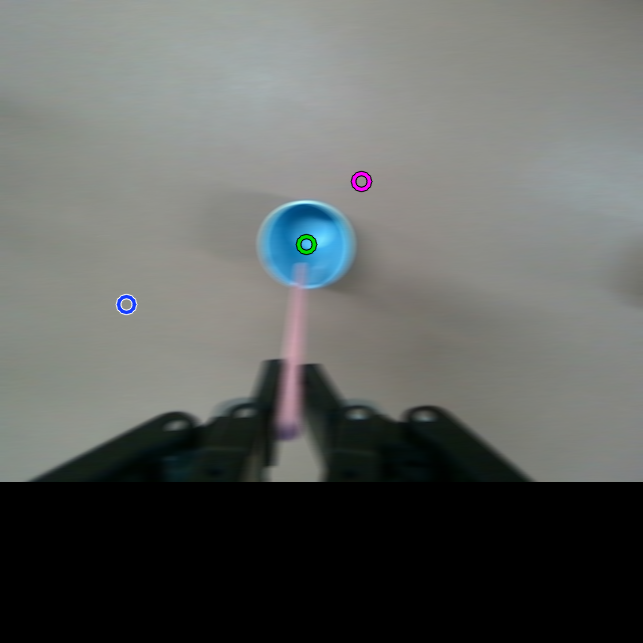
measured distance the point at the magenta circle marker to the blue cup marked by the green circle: 9.3cm
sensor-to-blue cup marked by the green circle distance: 44.6cm
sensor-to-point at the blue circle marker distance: 46.2cm
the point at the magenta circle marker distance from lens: 43.3cm
